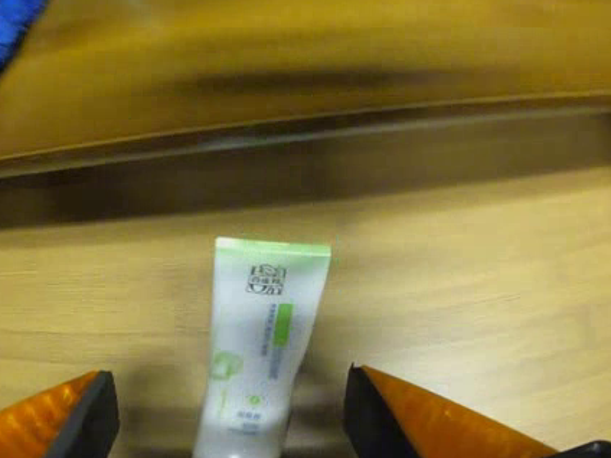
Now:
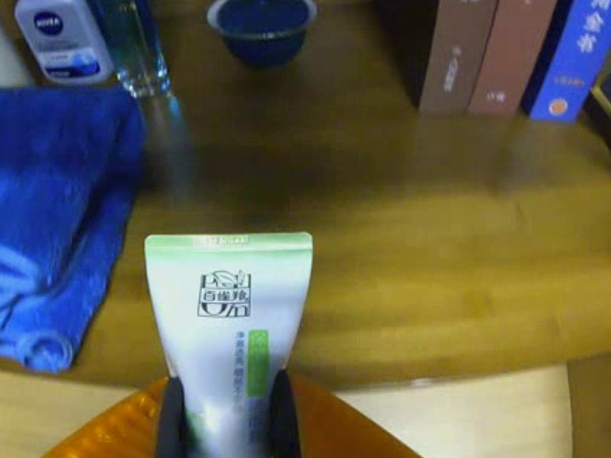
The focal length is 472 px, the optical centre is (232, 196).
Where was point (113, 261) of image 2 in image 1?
[29, 15]
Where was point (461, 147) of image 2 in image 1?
out of view
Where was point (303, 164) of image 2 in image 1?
out of view
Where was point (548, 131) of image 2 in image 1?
out of view
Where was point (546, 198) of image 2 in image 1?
out of view
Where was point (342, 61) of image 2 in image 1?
out of view
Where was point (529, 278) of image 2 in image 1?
[582, 9]
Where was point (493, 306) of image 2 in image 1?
[552, 28]
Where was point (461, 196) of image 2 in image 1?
out of view
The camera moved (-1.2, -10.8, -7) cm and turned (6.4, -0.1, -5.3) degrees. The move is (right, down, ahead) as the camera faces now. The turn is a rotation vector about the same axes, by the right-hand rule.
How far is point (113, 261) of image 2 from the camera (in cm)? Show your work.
Same point in image 1: (29, 15)
Lens distortion: too large to triangulate
Depth by eye ≈ 24.6 cm
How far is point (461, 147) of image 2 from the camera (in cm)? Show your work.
Same point in image 1: out of view, so can't triangulate
Depth by eye ≈ 27.6 cm
